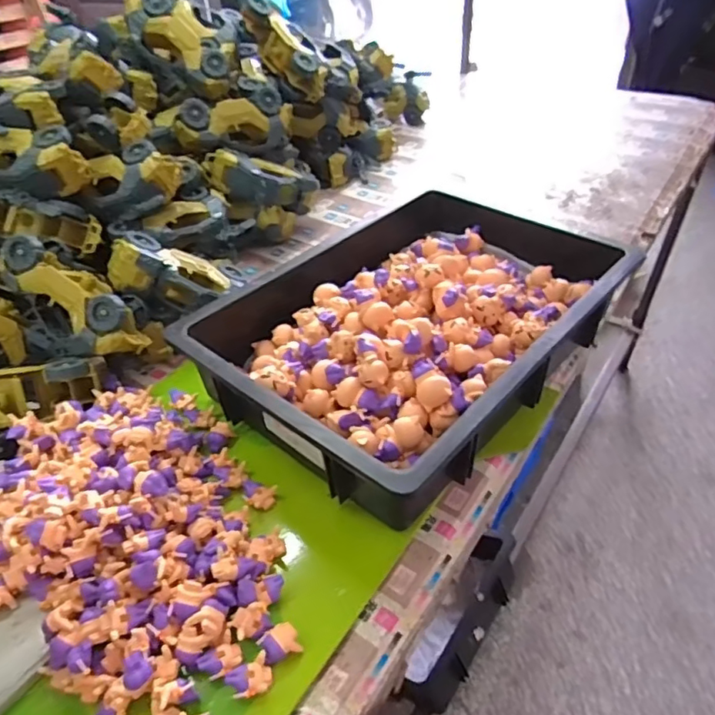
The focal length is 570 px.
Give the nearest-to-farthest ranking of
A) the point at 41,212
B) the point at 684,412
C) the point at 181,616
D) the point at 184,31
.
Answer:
the point at 181,616, the point at 41,212, the point at 184,31, the point at 684,412

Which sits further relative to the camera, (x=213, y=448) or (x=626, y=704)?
(x=626, y=704)

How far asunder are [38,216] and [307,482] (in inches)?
18.38

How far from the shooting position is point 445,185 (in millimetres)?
1033

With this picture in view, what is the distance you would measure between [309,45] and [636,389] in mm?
1182

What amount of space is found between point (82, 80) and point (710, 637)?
1372 mm

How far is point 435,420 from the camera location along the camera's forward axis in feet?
1.622

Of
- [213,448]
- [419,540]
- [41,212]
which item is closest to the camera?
[419,540]

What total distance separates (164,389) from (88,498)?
0.640 feet

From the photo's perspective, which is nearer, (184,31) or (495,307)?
(495,307)

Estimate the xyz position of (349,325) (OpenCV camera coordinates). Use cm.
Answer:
(-0.9, -3.3, 59.1)

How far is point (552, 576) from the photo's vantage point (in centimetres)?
120.7

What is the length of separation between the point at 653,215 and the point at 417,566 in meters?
0.694

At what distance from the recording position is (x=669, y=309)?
67.50 inches

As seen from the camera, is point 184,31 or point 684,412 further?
point 684,412

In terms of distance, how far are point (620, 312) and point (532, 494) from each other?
59.6 cm

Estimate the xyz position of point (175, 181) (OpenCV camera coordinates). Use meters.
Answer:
(-0.233, -0.225, 0.742)

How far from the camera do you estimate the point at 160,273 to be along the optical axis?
25.95 inches

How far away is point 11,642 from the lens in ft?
1.396

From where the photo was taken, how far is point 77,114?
73.9 centimetres

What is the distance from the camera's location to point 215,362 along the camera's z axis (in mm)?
538

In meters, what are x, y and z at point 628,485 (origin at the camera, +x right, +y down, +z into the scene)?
(0.643, 0.304, 1.340)

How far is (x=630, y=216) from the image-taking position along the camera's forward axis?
0.872m
